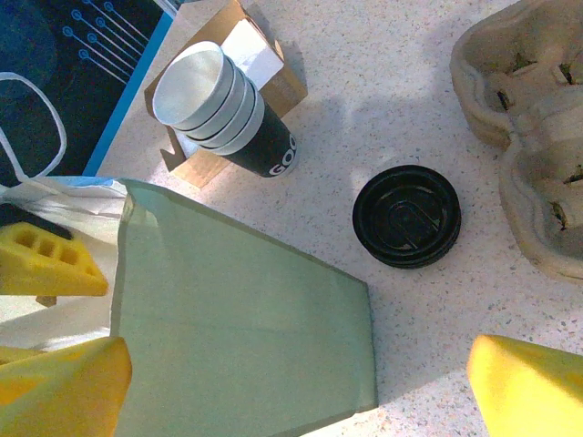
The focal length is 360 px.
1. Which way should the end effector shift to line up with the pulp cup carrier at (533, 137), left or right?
From the hand's current position, the pulp cup carrier at (533, 137) is to the right.
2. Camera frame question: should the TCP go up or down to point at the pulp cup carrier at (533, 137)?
To point right at the pulp cup carrier at (533, 137), the image-frame shift for the gripper is up.
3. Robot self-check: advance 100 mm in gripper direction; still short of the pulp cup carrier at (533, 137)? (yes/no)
Yes
